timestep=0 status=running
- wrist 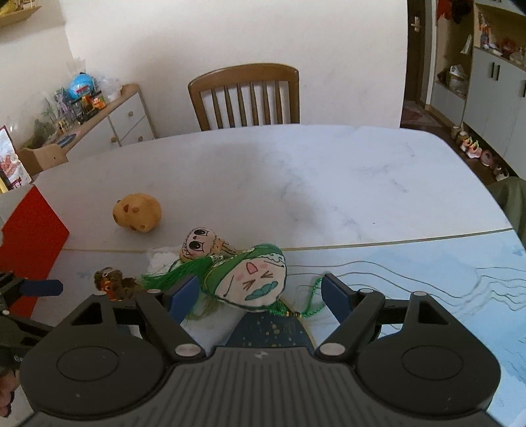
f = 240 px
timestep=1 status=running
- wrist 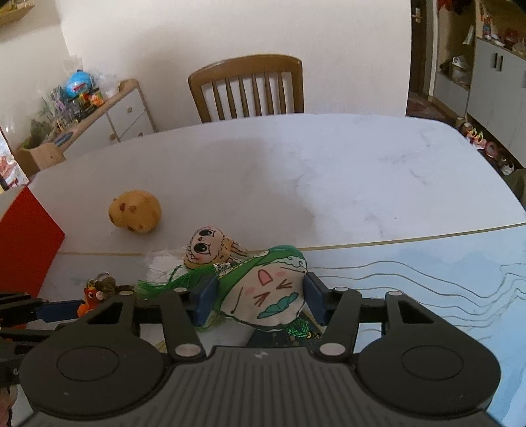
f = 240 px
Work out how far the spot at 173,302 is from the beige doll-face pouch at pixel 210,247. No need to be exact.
The distance of the spot at 173,302 from the beige doll-face pouch at pixel 210,247 is about 12 centimetres.

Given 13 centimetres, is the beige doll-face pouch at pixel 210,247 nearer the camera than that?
Nope

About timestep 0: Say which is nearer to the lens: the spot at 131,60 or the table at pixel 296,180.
Out of the spot at 131,60 and the table at pixel 296,180, closest to the camera is the table at pixel 296,180.

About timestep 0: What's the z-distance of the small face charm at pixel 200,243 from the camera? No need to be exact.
The small face charm at pixel 200,243 is at a depth of 23 centimetres.

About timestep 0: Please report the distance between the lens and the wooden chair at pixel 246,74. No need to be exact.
Relative to the camera, the wooden chair at pixel 246,74 sits at a depth of 84 centimetres.

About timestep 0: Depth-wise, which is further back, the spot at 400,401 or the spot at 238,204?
Of the spot at 400,401 and the spot at 238,204, the camera is farther from the spot at 238,204.

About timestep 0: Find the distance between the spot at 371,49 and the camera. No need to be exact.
The distance from the camera to the spot at 371,49 is 81 centimetres.

